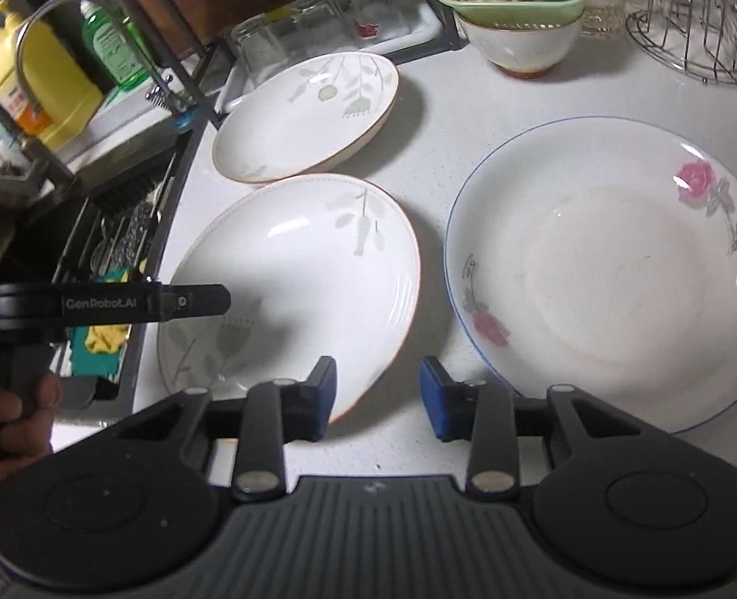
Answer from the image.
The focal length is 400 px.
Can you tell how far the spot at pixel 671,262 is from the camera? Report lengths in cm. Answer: 18.8
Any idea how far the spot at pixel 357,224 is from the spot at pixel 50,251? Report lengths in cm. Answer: 73.6
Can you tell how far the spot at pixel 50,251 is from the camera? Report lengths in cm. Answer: 62.1
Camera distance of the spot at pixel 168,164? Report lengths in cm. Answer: 46.9
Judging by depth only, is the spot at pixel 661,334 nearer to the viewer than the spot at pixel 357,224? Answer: yep
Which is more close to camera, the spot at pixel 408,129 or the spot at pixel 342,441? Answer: spot at pixel 342,441
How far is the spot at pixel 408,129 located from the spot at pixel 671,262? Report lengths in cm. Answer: 23.1
